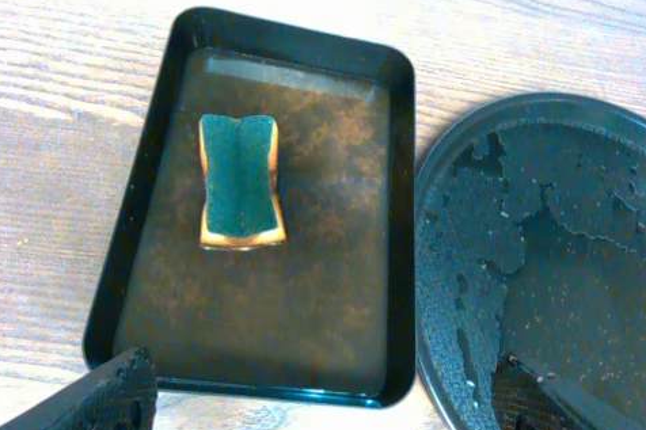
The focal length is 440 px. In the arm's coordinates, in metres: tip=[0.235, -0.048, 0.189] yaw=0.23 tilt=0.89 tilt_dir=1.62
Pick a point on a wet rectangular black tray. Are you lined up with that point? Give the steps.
Wet rectangular black tray: pixel (277, 322)
Where the gripper would land if it went straight down: (254, 395)
Offset right in the image ~ 0.013 m
Offset up in the image ~ 0.045 m
Image right, in the arm's axes = (cos(yaw), sin(yaw)) = (cos(0.23), sin(0.23)) = (0.974, 0.228)
Image up, in the arm's axes = (-sin(yaw), cos(yaw)) = (-0.228, 0.974)
Move = offset right * image right + offset up * image up = 0.013 * (0.974, 0.228) + 0.045 * (-0.228, 0.974) = (0.002, 0.047) m
Target = tip + move = (0.235, -0.048) + (0.002, 0.047) = (0.237, -0.001) m
Length of the move = sqrt(0.002**2 + 0.047**2) = 0.047 m
Lined up (within 0.02 m)? 0.047 >= 0.02, so no
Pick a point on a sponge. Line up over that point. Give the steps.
Sponge: pixel (242, 216)
Where the gripper would land if it went straight down: (254, 395)
Offset right in the image ~ -0.017 m
Offset up in the image ~ 0.106 m
Image right, in the arm's axes = (cos(yaw), sin(yaw)) = (cos(0.23), sin(0.23)) = (0.974, 0.228)
Image up, in the arm's axes = (-sin(yaw), cos(yaw)) = (-0.228, 0.974)
Move = offset right * image right + offset up * image up = -0.017 * (0.974, 0.228) + 0.106 * (-0.228, 0.974) = (-0.041, 0.099) m
Target = tip + move = (0.235, -0.048) + (-0.041, 0.099) = (0.194, 0.051) m
Length of the move = sqrt((-0.041)**2 + 0.099**2) = 0.107 m
Lined up before moving (within 0.02 m)? 0.107 >= 0.02, so no
